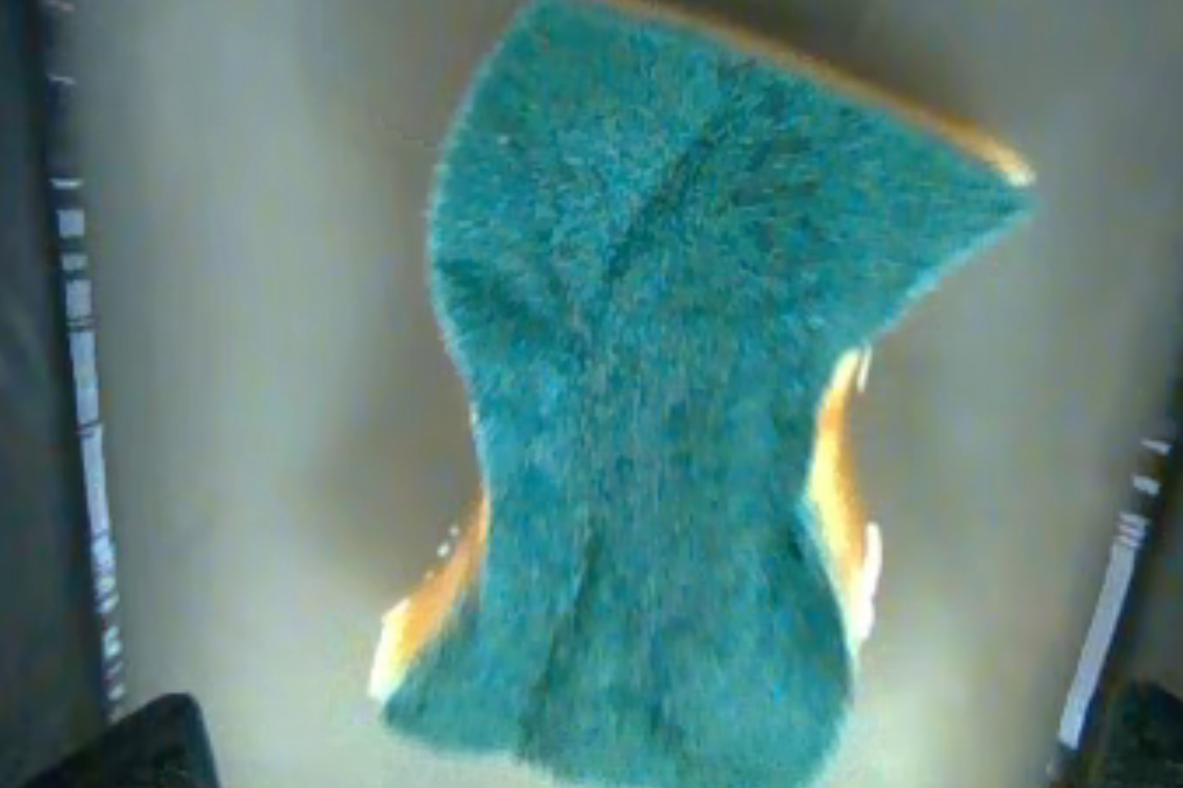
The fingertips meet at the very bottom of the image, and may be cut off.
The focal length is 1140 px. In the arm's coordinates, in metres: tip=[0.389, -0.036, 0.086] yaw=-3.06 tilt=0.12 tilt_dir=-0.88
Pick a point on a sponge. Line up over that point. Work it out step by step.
Sponge: at (705, 208)
Where the gripper would land: (690, 432)
Error right in the picture ~ 0.002 m
Error up in the picture ~ 0.031 m
Picture right, in the arm's axes = (cos(yaw), sin(yaw)) = (cos(-3.06), sin(-3.06)) = (-0.997, -0.082)
Picture up, in the arm's axes = (-sin(yaw), cos(yaw)) = (0.082, -0.997)
Move = error right * picture right + error up * picture up = 0.002 * (-0.997, -0.082) + 0.031 * (0.082, -0.997) = (0.001, -0.031) m
Goal = tip + move = (0.389, -0.036) + (0.001, -0.031) = (0.390, -0.067) m
Length of the move = sqrt(0.001**2 + (-0.031)**2) = 0.031 m
Already lined up (within 0.02 m)? 0.031 >= 0.02, so no
